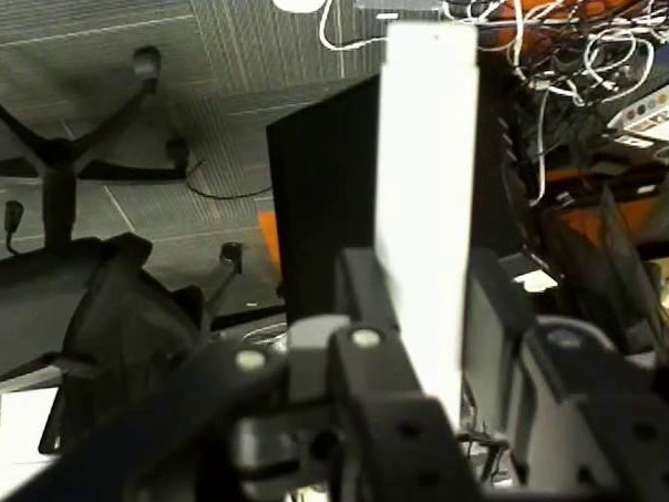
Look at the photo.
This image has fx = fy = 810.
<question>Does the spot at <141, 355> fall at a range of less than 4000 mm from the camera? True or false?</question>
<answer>true</answer>
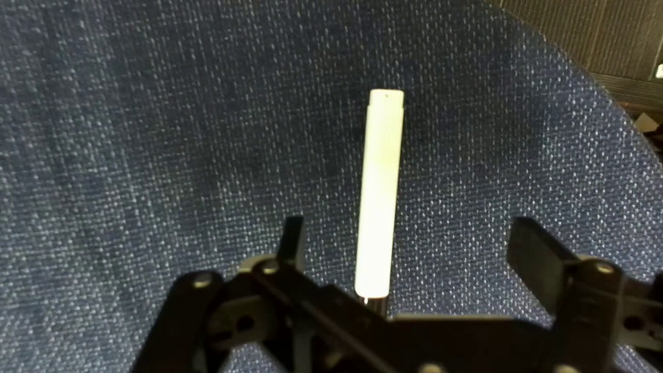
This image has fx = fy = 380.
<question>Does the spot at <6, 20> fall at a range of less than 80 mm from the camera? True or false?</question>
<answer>false</answer>
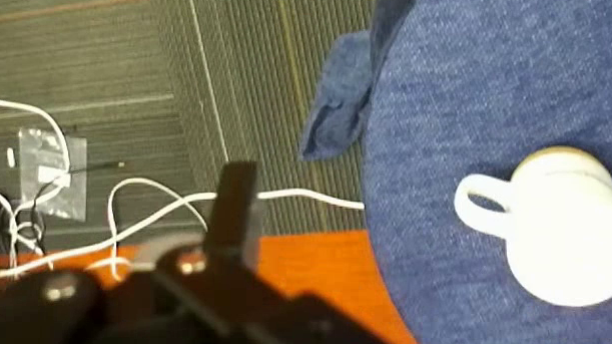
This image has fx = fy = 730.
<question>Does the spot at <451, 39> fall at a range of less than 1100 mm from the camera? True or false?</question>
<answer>true</answer>
